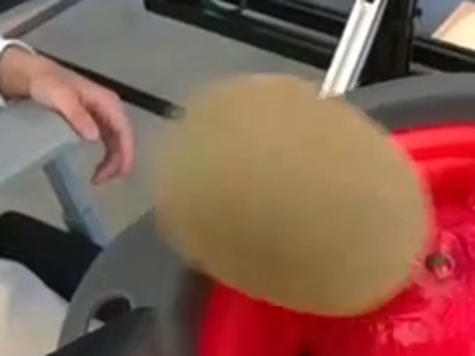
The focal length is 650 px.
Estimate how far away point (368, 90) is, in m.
0.233
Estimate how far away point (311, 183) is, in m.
0.146
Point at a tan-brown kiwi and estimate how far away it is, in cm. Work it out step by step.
Position in the image: (295, 215)
Edges: (169, 134), (417, 257)
Size in pixels = sqrt((417 - 169)^2 + (257 - 134)^2) = 277 px
Real size: about 6.7 cm
Depth = focal length * real size / size in pixels = 650 * 6.7 / 277 = 15.7 cm
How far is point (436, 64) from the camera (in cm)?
60.0
